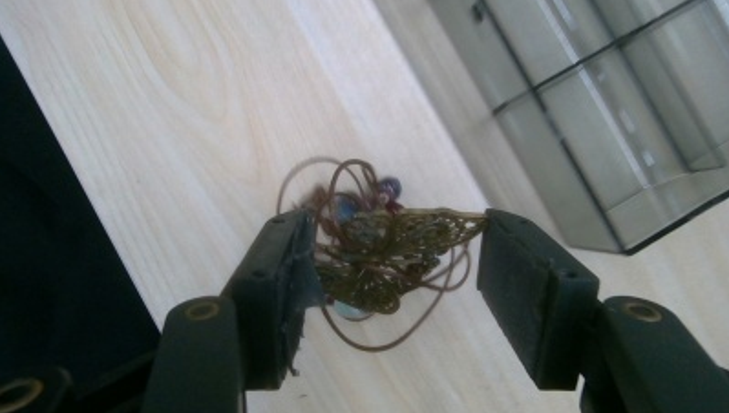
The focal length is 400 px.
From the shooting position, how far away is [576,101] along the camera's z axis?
0.561 ft

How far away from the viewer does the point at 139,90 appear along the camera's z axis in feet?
0.531

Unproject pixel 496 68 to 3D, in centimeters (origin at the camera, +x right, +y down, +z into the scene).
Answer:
(5.6, -5.9, 17.0)

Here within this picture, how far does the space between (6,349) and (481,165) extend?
26.5 cm

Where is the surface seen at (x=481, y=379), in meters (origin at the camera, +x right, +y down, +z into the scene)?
(0.049, 0.072, 0.165)

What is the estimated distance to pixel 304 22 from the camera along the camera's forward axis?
16.7cm

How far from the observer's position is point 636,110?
173mm

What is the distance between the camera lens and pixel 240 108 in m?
0.164

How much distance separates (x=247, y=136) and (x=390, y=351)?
10.7 centimetres

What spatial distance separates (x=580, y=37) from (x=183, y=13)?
0.554 ft

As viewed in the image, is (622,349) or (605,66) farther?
(605,66)

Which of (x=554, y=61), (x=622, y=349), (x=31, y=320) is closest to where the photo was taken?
(x=622, y=349)

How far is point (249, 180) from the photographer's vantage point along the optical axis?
16.3 centimetres

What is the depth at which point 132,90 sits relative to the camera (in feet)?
0.531

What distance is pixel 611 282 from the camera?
17.0 cm

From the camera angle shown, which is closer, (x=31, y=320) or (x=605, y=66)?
(x=605, y=66)
